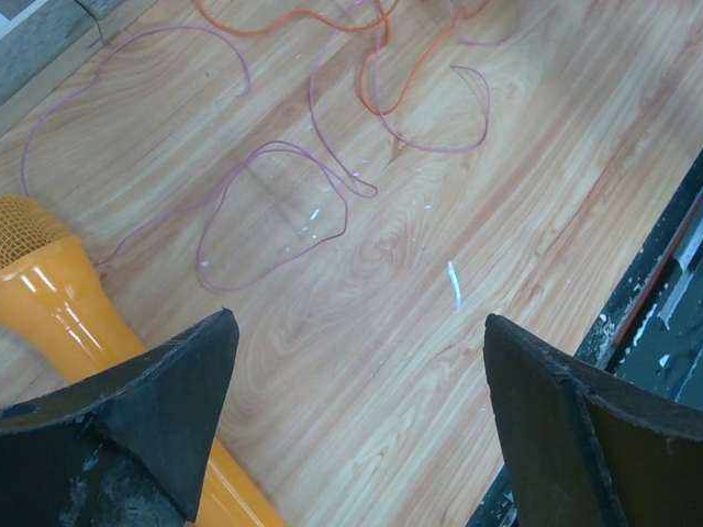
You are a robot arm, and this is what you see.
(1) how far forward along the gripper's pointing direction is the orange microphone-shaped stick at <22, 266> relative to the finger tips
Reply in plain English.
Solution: Roughly 1.6 inches.
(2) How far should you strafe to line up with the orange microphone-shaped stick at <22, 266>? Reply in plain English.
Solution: 5.4 inches left or so.
